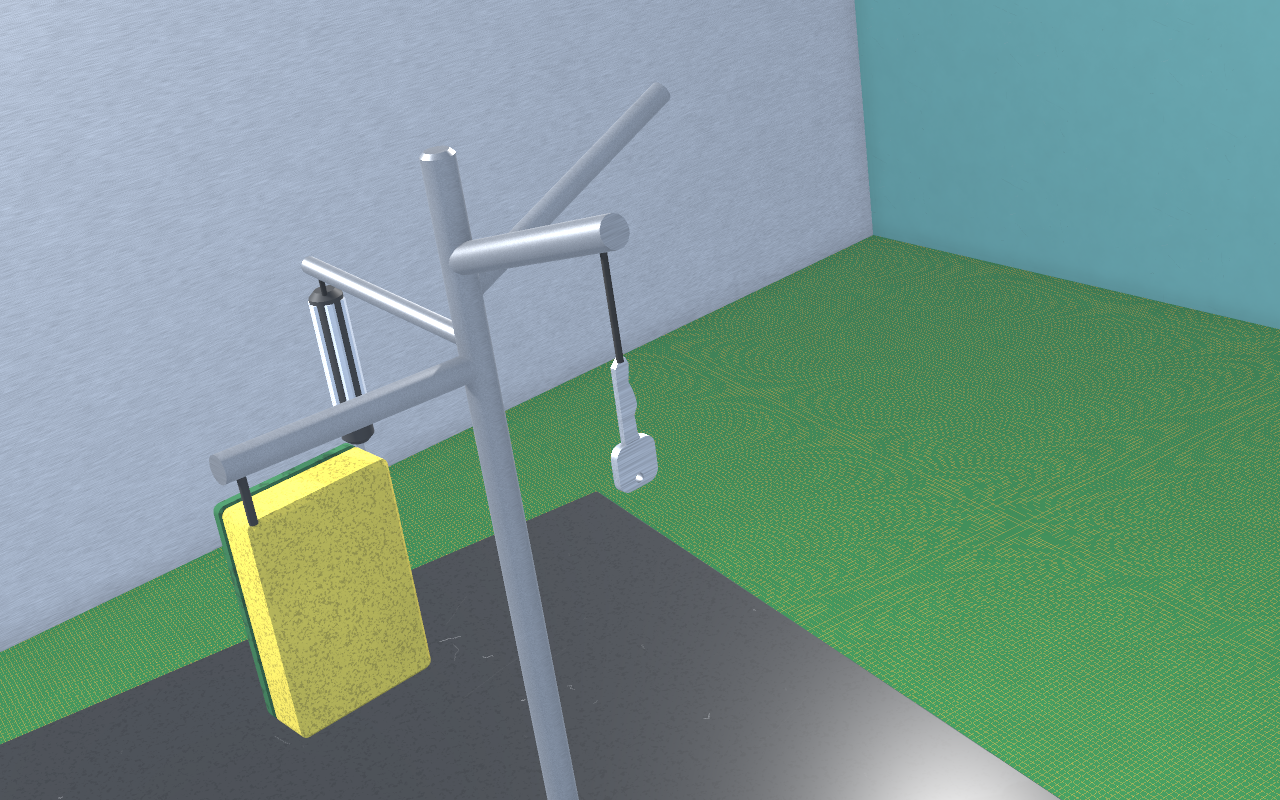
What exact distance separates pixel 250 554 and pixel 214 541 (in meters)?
2.58

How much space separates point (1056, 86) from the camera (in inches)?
139.30

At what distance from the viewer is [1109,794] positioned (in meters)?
2.18

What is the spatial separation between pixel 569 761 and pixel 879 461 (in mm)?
2366

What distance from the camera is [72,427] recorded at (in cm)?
287.4

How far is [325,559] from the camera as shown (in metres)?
0.65

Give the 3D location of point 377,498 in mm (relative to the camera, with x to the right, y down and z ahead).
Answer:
(-104, 39, 657)

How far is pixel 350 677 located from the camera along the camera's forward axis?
66.9 centimetres

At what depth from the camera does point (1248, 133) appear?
3234 millimetres

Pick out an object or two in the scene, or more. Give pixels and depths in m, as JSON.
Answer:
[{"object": "screwdriver", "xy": [339, 353], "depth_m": 0.762}, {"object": "key", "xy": [633, 444], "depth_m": 0.618}]

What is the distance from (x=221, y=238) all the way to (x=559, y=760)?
237.0cm

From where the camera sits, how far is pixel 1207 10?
3200 mm

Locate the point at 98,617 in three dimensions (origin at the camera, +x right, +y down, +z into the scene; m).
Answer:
(-0.964, 0.387, 2.951)

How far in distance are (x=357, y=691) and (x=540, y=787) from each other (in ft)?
1.03

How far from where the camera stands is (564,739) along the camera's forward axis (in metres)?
0.76

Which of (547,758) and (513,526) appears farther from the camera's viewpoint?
(547,758)

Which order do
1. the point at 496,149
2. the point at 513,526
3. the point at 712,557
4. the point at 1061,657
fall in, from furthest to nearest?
1. the point at 496,149
2. the point at 712,557
3. the point at 1061,657
4. the point at 513,526

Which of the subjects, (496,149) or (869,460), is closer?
(869,460)
